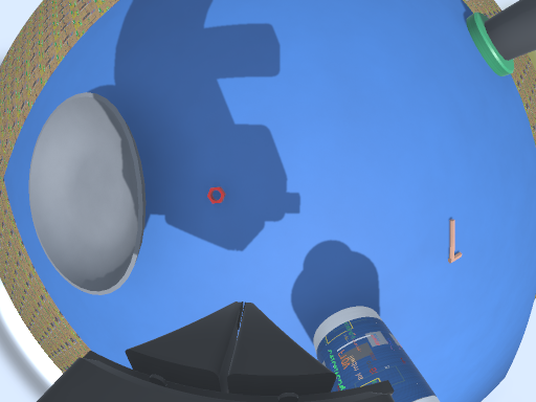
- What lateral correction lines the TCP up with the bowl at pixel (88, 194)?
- left: 13.4 cm
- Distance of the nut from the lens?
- approx. 12.7 cm
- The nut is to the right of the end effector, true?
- no
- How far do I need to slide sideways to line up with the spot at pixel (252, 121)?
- right: 0.3 cm
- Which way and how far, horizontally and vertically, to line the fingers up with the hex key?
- right: 17.2 cm and up: 1.3 cm
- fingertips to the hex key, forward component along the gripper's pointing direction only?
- approx. 3.4 cm
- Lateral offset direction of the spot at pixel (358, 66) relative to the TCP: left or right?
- right
